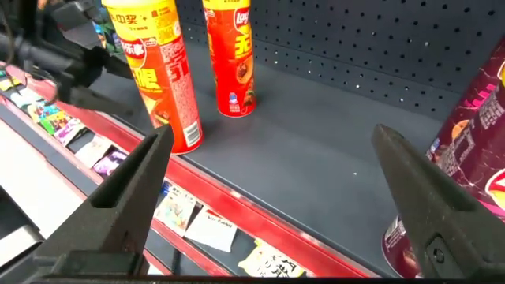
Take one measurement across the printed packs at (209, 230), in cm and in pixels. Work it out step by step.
Actual size ≈ 12.5 cm
Endpoints: (193, 221), (231, 243)
Size in pixels = √((231 - 193)² + (243 - 221)²) = 44 px
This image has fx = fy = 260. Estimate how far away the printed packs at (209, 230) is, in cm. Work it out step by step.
Depth = focal length × actual size / size in pixels = 260 × 12.5 / 44 = 73.9 cm
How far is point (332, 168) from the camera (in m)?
0.35
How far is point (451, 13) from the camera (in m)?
0.34
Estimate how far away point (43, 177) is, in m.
1.47
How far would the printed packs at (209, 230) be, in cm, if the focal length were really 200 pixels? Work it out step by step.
Depth = focal length × actual size / size in pixels = 200 × 12.5 / 44 = 56.8 cm
